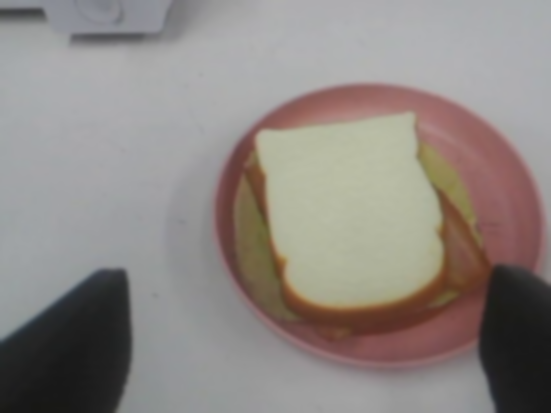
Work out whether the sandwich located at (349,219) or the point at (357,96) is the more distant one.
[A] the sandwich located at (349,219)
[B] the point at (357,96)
B
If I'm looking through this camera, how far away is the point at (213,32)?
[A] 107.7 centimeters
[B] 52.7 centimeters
B
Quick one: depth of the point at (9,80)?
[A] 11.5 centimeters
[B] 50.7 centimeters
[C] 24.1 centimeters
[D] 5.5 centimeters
B
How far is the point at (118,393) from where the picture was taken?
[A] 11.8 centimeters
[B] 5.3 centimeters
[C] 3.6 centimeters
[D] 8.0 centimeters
A
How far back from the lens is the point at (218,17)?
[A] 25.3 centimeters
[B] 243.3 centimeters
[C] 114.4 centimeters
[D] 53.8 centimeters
D
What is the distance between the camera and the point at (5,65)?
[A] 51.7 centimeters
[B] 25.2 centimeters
A
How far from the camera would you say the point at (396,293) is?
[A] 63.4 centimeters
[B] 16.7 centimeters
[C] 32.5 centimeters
C
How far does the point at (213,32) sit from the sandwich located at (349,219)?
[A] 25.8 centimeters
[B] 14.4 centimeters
A
